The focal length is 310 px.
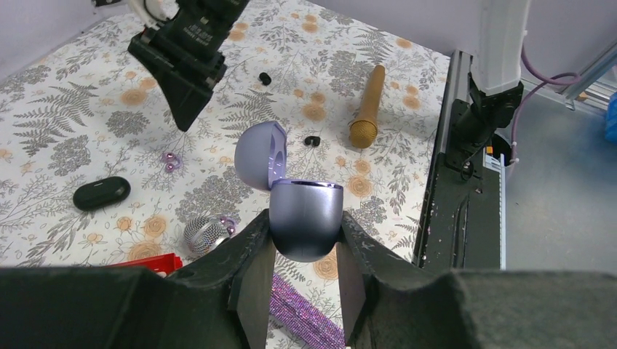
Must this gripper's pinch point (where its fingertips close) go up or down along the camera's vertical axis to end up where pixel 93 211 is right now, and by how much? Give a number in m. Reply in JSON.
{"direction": "down", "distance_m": 0.027}

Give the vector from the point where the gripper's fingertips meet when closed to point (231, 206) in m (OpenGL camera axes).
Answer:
(-0.112, -0.023, -0.305)

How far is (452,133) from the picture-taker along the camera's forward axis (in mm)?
611

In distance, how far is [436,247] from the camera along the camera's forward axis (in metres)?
0.48

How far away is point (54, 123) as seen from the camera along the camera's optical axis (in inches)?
18.73

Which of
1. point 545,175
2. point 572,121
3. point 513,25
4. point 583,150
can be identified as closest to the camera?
point 513,25

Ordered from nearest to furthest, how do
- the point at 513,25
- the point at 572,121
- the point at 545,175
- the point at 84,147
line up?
the point at 513,25 → the point at 84,147 → the point at 545,175 → the point at 572,121

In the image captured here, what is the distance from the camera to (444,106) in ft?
2.22

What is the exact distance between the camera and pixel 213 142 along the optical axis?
51.0 centimetres

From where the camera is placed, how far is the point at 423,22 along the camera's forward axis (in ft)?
2.60

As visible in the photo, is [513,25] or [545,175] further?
[545,175]

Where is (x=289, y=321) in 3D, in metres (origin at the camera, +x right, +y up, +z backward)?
(-0.024, -0.164, -0.357)

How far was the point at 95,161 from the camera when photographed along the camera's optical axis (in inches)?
17.83

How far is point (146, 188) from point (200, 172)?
0.253 feet

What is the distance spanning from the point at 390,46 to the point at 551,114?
16.21 inches

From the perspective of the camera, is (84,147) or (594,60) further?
(594,60)

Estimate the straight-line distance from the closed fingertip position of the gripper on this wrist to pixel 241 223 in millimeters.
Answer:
312

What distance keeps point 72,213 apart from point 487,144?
72.6 cm

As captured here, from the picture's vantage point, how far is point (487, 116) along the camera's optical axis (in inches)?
20.93

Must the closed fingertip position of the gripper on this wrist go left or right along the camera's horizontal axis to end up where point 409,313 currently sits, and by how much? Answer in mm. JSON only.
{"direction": "right", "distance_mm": 17}

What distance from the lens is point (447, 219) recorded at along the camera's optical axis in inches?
20.03

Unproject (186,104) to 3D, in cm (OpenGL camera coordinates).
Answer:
(-15.6, 9.3, -39.5)

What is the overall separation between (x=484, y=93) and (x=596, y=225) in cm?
33.3

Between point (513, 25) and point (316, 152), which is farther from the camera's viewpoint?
point (316, 152)

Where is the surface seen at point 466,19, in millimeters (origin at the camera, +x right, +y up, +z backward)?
(380, 384, -754)

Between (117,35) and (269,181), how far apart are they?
67.6cm

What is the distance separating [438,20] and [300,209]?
0.85m
